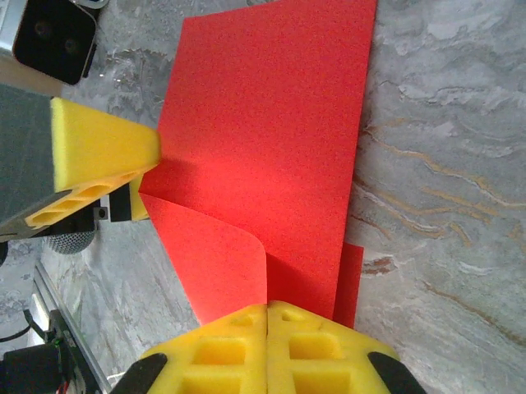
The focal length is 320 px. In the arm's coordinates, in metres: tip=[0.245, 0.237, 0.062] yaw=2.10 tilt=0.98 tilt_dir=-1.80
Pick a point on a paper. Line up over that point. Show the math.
Paper: at (271, 123)
Going straight down, the gripper lands at: (355, 300)
Gap right in the picture ≈ -0.031 m
Gap up in the picture ≈ 0.078 m
Picture right, in the arm's axes = (cos(yaw), sin(yaw)) = (cos(2.10), sin(2.10)) = (-0.505, 0.863)
Picture up, in the arm's axes = (-sin(yaw), cos(yaw)) = (-0.863, -0.505)
Move = gap right × picture right + gap up × picture up = -0.031 × (-0.505, 0.863) + 0.078 × (-0.863, -0.505) = (-0.052, -0.066) m
New position = tip + move = (0.245, 0.237) + (-0.052, -0.066) = (0.193, 0.171) m
Distance to move = √((-0.052)² + (-0.066)²) = 0.084 m
Lined up to begin with (within 0.02 m)? 0.084 ≥ 0.02, so no
